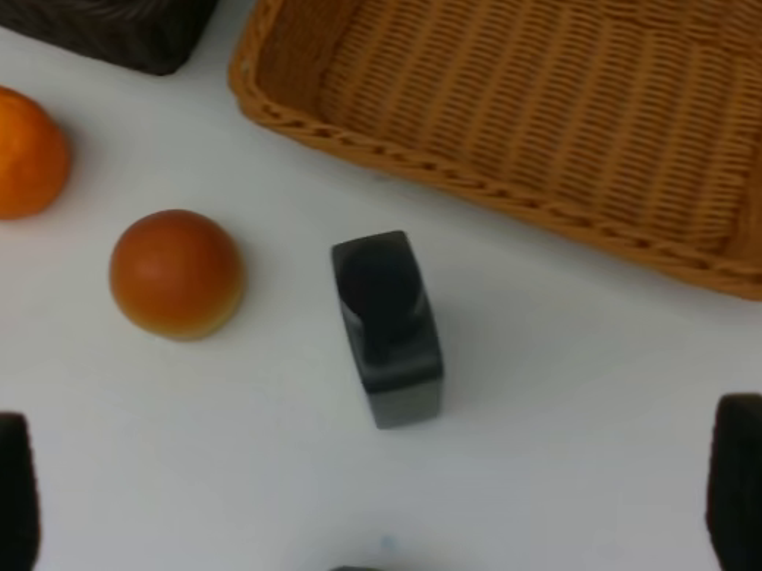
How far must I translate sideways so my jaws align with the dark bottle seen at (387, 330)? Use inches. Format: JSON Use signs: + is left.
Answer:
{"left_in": -0.5}
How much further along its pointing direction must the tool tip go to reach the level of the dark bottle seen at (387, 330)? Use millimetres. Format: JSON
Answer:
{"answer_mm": 190}
